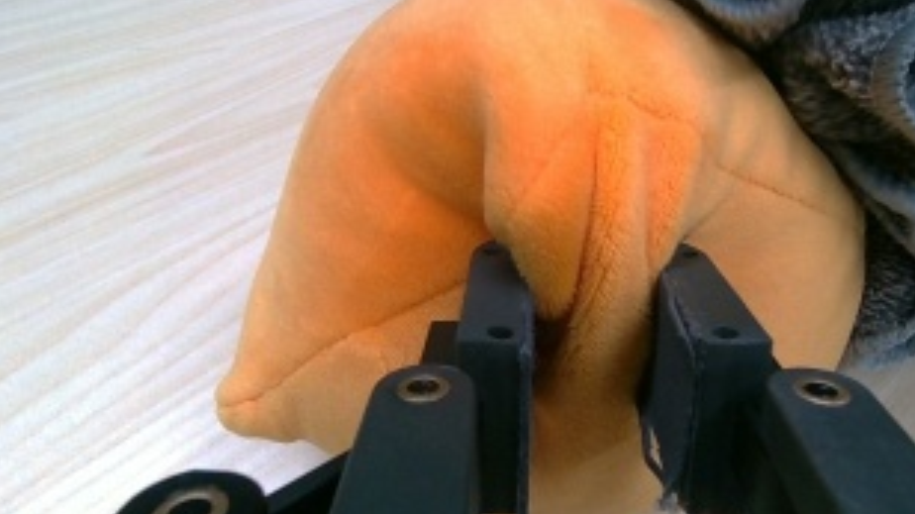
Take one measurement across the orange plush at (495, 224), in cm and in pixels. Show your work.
Physical size ≈ 11.4 cm
Endpoints: (296, 160), (847, 337)
Size in the image = √((847 − 296)² + (337 − 160)²) = 579 px
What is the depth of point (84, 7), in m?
0.314
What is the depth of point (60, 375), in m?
0.182
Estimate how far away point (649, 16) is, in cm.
9.6
